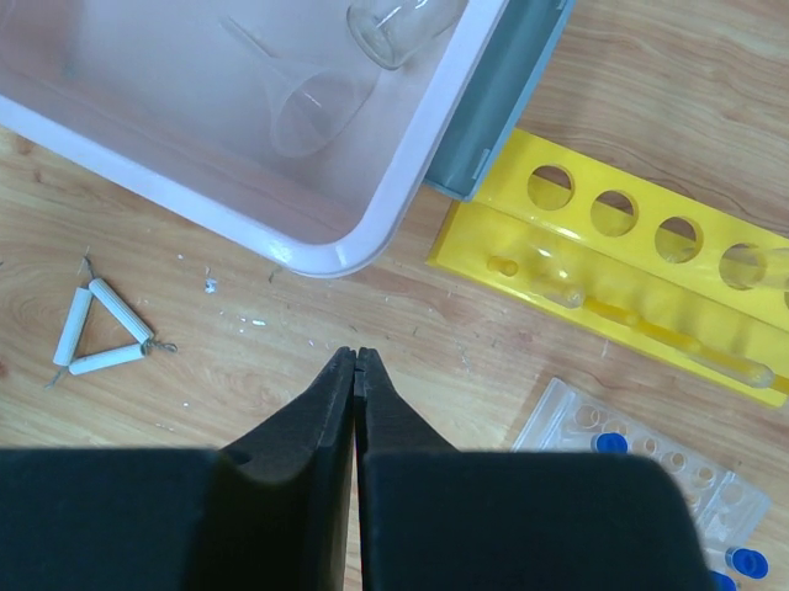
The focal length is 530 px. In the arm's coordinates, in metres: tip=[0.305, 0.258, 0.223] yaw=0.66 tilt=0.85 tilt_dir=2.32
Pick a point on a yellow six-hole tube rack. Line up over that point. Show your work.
Yellow six-hole tube rack: at (603, 246)
Going straight down, the gripper lands at: (400, 315)
Offset right in the image: about 0.100 m
Offset up in the image: about 0.040 m
Image right, in the arm's axes = (cos(yaw), sin(yaw)) = (cos(0.66), sin(0.66)) = (0.790, 0.613)
Image up, in the arm's axes = (-sin(yaw), cos(yaw)) = (-0.613, 0.790)
Move = offset right * image right + offset up * image up = 0.100 * (0.790, 0.613) + 0.040 * (-0.613, 0.790) = (0.054, 0.093) m
New position = tip + move = (0.305, 0.258) + (0.054, 0.093) = (0.359, 0.351) m
Length of the move = sqrt(0.054^2 + 0.093^2) = 0.108 m
Lined up before the move (within 0.02 m)? 0.108 >= 0.02, so no
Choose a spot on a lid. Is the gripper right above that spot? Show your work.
Lid: at (472, 159)
Going straight down, the gripper lands at: (400, 315)
Offset right in the image: about 0.037 m
Offset up in the image: about 0.072 m
Image right, in the arm's axes = (cos(yaw), sin(yaw)) = (cos(0.66), sin(0.66)) = (0.790, 0.613)
Image up, in the arm's axes = (-sin(yaw), cos(yaw)) = (-0.613, 0.790)
Move = offset right * image right + offset up * image up = 0.037 * (0.790, 0.613) + 0.072 * (-0.613, 0.790) = (-0.015, 0.080) m
New position = tip + move = (0.305, 0.258) + (-0.015, 0.080) = (0.290, 0.338) m
Length of the move = sqrt((-0.015)^2 + 0.080^2) = 0.081 m
Lined up (within 0.02 m)? 0.081 >= 0.02, so no
